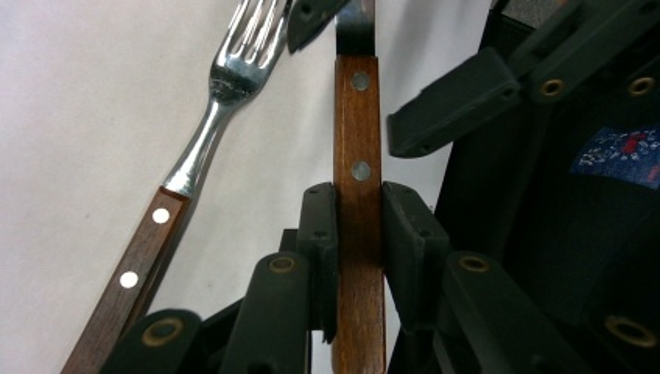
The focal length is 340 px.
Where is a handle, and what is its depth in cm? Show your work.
Position in the image: (131, 287)
Edge pixels: (112, 278), (152, 299)
Size in the image = sqrt((152 - 112)^2 + (299 - 278)^2) = 45 px
Real size ≈ 1.8 cm
Depth = focal length * real size / size in the image = 340 * 1.8 / 45 = 13.6 cm
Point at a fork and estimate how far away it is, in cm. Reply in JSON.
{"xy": [252, 42], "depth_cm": 15.3}
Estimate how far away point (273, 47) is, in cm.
15.5
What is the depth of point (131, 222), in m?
0.139
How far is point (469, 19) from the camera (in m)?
0.176
